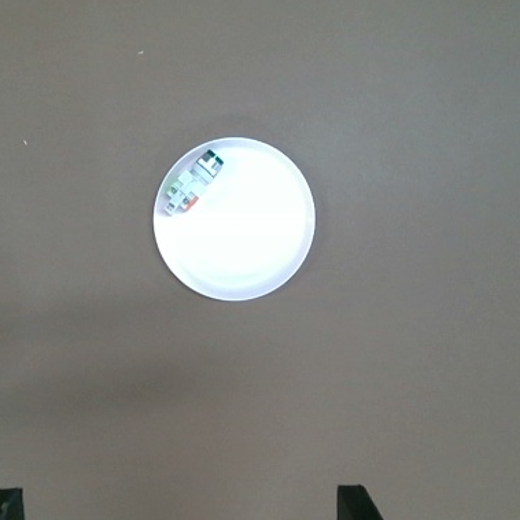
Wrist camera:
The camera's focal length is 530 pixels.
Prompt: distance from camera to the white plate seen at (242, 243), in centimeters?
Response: 62.3 centimeters.

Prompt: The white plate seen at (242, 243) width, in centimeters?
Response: 18.4 centimeters.

